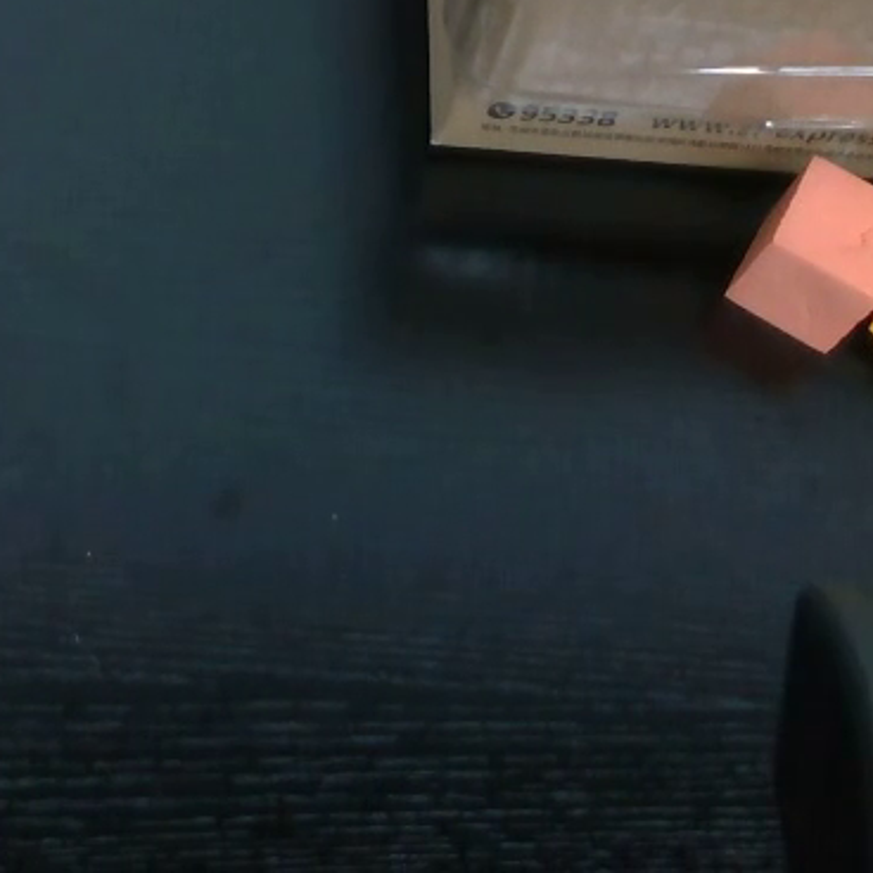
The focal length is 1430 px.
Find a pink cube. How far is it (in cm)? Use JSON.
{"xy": [814, 273], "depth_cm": 42.7}
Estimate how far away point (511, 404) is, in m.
0.427
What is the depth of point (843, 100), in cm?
42.9
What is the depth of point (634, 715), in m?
0.386
